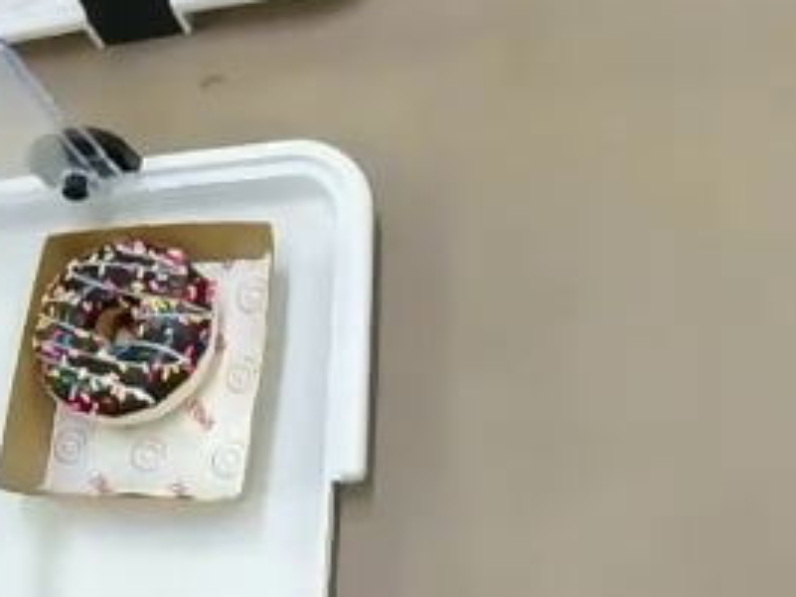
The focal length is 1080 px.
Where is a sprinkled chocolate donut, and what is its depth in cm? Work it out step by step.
Position in the image: (120, 332)
Opposite edges: (103, 415), (147, 242)
Size in the image = √((147 - 103)² + (415 - 242)²) = 179 px
Actual size ≈ 8.9 cm
Distance from the camera = focal length × actual size / size in the image = 1080 × 8.9 / 179 = 53.7 cm
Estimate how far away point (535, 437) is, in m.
0.485
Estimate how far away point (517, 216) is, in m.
0.530
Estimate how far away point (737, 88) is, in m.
0.518
